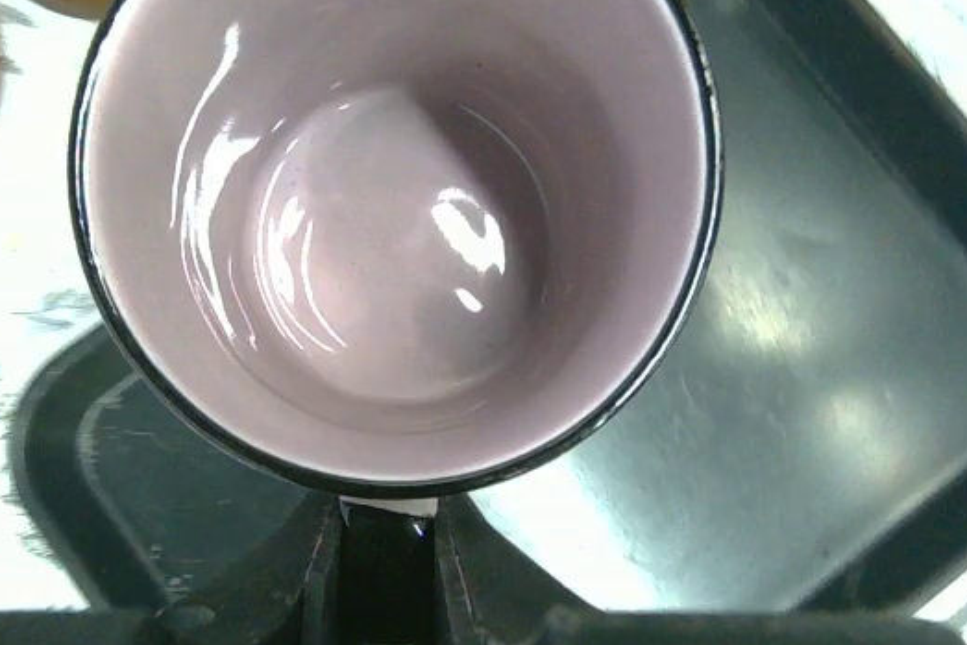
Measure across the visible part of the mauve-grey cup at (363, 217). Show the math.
Real size ≈ 8.8 cm
Edges: (74, 217), (716, 217)
Size in pixels = 716 - 74 = 642 px
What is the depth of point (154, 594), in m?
0.25
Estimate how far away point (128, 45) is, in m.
0.10
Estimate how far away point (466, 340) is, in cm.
14.9
